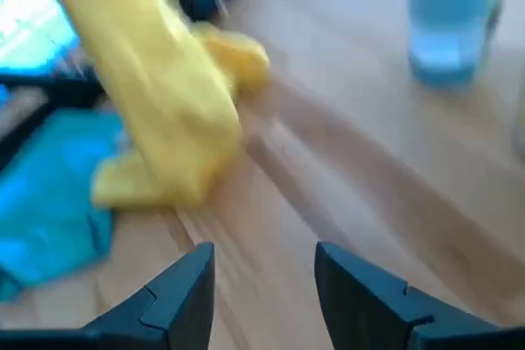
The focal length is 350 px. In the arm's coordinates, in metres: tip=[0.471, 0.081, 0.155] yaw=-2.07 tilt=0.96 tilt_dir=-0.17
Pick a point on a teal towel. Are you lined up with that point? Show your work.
Teal towel: at (33, 234)
Spot straight below the gripper: (353, 334)
Error right in the picture ≈ -0.305 m
Error up in the picture ≈ 0.114 m
Picture right, in the arm's axes = (cos(yaw), sin(yaw)) = (cos(-2.07), sin(-2.07)) = (-0.479, -0.878)
Picture up, in the arm's axes = (-sin(yaw), cos(yaw)) = (0.878, -0.479)
Move = error right × picture right + error up × picture up = -0.305 × (-0.479, -0.878) + 0.114 × (0.878, -0.479) = (0.246, 0.213) m
Goal = tip + move = (0.471, 0.081) + (0.246, 0.213) = (0.717, 0.294) m
Distance to move = √(0.246² + 0.213²) = 0.325 m
Lined up (within 0.02 m)? 0.325 ≥ 0.02, so no
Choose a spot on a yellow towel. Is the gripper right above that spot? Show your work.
Yellow towel: at (173, 69)
Spot straight below the gripper: (353, 334)
Error right in the picture ≈ -0.089 m
Error up in the picture ≈ 0.184 m
Picture right, in the arm's axes = (cos(yaw), sin(yaw)) = (cos(-2.07), sin(-2.07)) = (-0.479, -0.878)
Picture up, in the arm's axes = (-sin(yaw), cos(yaw)) = (0.878, -0.479)
Move = error right × picture right + error up × picture up = -0.089 × (-0.479, -0.878) + 0.184 × (0.878, -0.479) = (0.204, -0.010) m
Goal = tip + move = (0.471, 0.081) + (0.204, -0.010) = (0.675, 0.071) m
Distance to move = √(0.204² + (-0.010)²) = 0.204 m
Lined up (within 0.02 m)? 0.204 ≥ 0.02, so no
